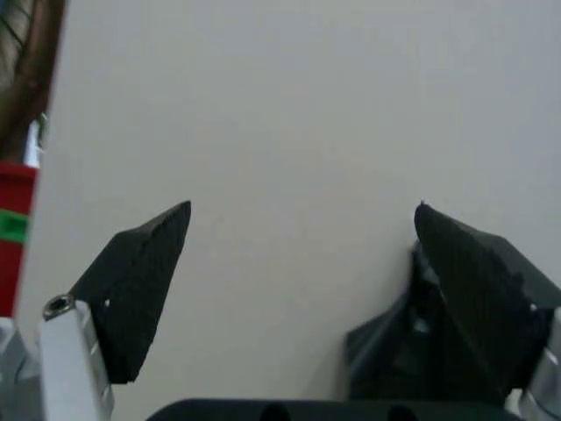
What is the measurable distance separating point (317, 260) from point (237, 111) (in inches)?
8.41

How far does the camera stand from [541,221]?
0.537 m

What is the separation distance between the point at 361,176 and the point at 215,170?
23.7cm

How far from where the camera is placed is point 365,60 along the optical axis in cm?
47.3

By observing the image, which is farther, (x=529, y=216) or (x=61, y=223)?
(x=529, y=216)

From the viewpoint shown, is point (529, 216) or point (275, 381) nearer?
point (275, 381)

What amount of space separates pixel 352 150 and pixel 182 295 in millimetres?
315

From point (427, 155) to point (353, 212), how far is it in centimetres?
15.8

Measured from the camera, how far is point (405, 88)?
1.599ft

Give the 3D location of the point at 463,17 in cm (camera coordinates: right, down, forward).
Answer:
(33.5, -26.7, 51.1)

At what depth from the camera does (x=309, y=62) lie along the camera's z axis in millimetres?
454

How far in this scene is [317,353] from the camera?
0.450 m

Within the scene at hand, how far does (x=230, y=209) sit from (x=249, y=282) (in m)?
0.088

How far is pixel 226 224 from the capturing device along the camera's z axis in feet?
1.396

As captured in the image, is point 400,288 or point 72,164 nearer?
point 72,164

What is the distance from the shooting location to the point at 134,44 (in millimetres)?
401

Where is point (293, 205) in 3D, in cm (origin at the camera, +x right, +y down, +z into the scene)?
(2.3, -0.9, 44.7)

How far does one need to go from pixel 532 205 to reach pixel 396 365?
0.362 metres

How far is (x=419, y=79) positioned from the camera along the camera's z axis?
49.2 centimetres

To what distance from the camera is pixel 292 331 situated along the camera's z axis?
0.442m

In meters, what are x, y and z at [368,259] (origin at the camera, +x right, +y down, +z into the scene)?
(0.149, 0.057, 0.471)
